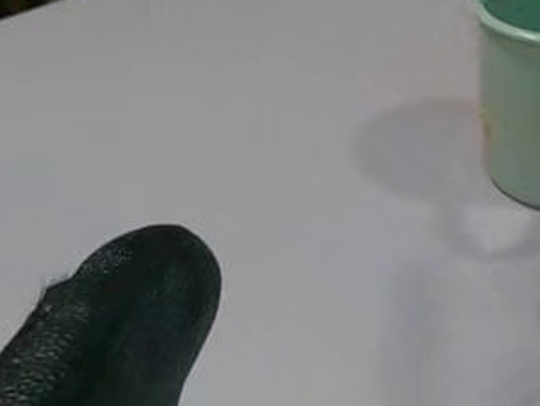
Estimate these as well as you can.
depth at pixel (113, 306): 0.08m
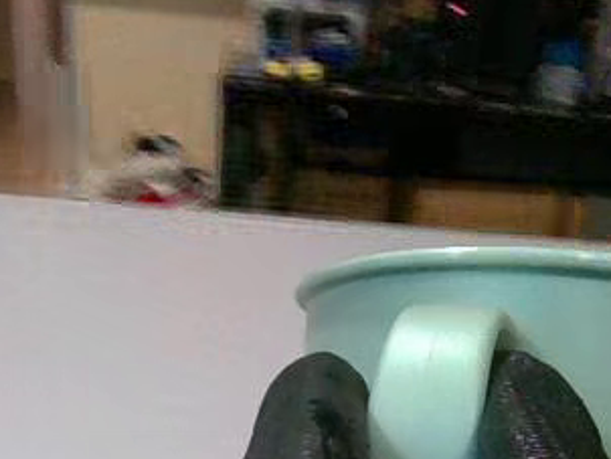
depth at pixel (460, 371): 0.08m
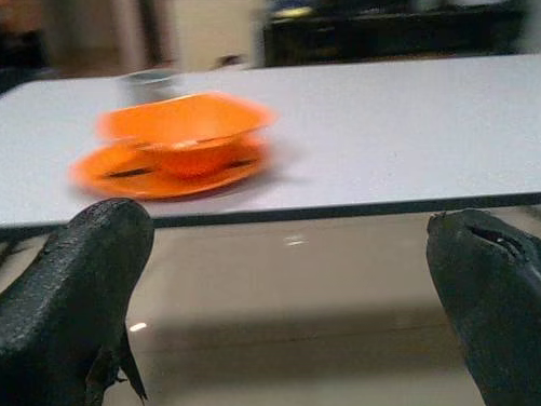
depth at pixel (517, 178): 0.47m
